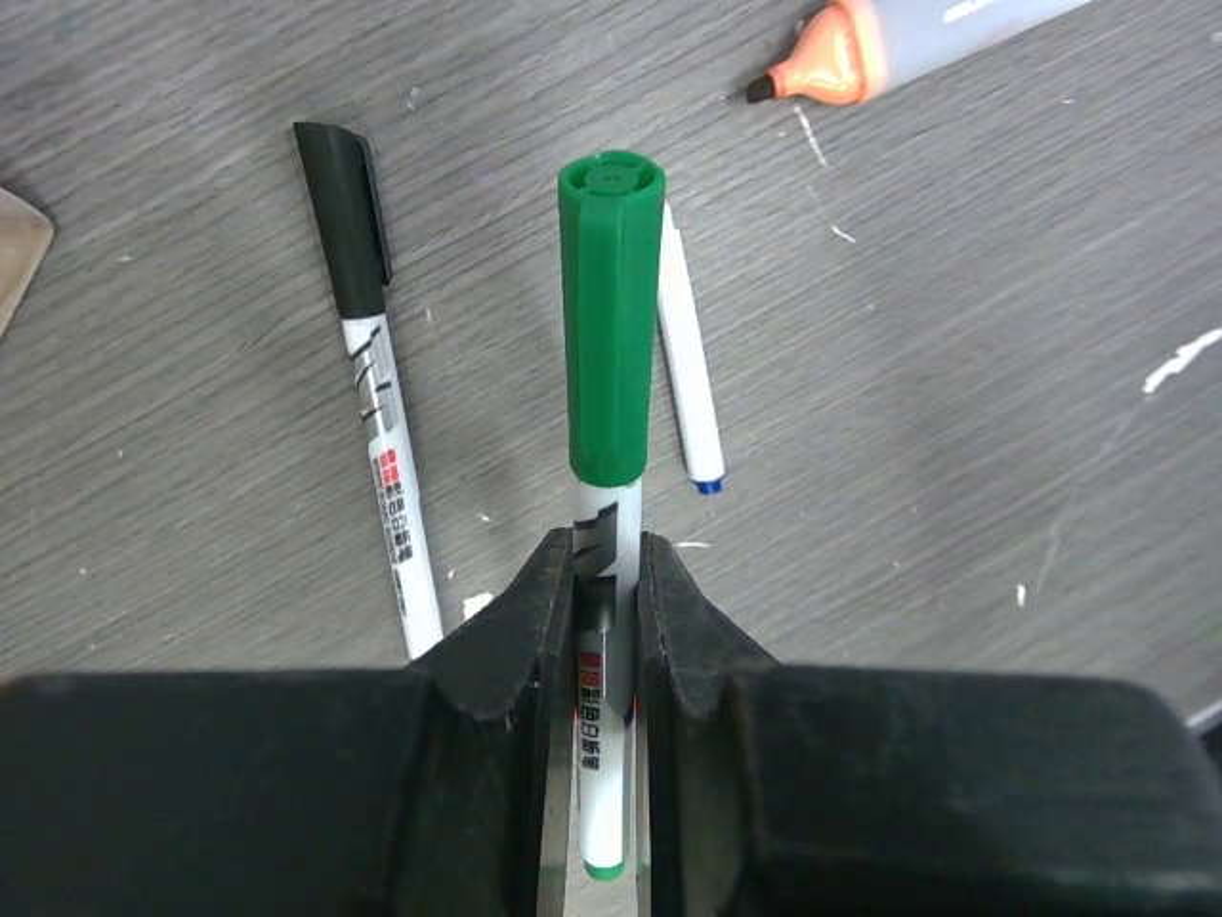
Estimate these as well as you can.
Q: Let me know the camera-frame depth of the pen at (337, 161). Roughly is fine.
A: 158mm
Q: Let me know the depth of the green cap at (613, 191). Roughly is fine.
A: 82mm
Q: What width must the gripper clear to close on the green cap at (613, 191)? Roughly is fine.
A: 11mm
